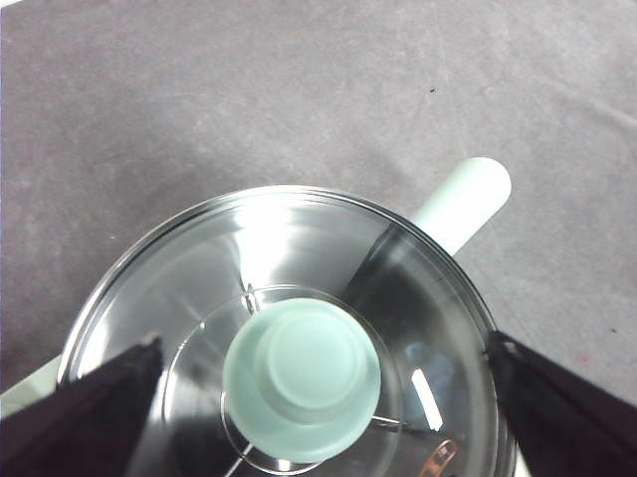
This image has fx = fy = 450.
What's the distance from my viewpoint to the mint-green knob @ (302, 378)? (in centimeters) Digits only.
11.9
how far the spot at (38, 290) from the mint-green knob @ (302, 378)
(in centimeters) Digits only.
25.4
Roughly how far is the spot at (300, 422) from the spot at (514, 252) in the actual scene? (in centimeters) Digits only.
28.3
At what distance from the camera does the spot at (514, 252) appear? (in centimeters) Digits only.
36.1
